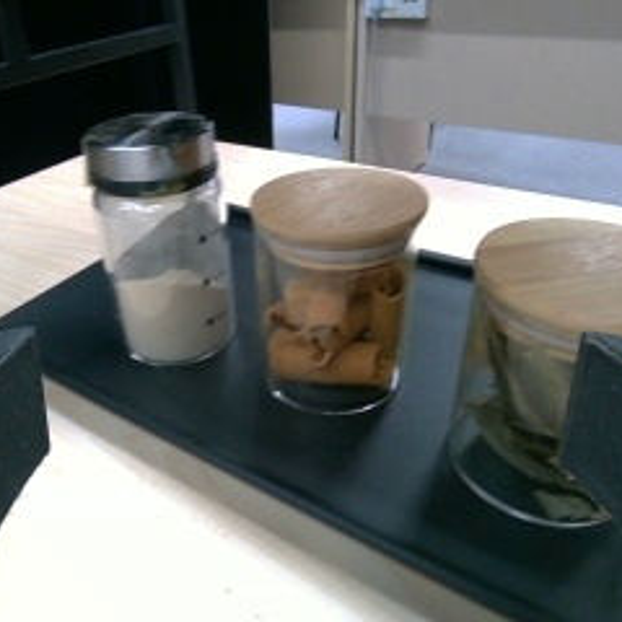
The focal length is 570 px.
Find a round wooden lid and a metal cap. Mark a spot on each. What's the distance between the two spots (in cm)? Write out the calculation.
Round wooden lid: at (602, 276), depth ~ 18.1 cm
Metal cap: at (149, 159), depth ~ 24.8 cm
Offset across the image ~ 16.8 cm
Depth offset = 24.8 - 18.1 = 6.7 cm
Distance = sqrt(offset across the image**2 + depth offset**2) = sqrt(16.8**2 + 6.7**2) = 18.1 cm
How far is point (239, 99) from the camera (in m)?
1.311
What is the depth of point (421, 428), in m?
0.253
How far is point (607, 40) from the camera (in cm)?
137.1
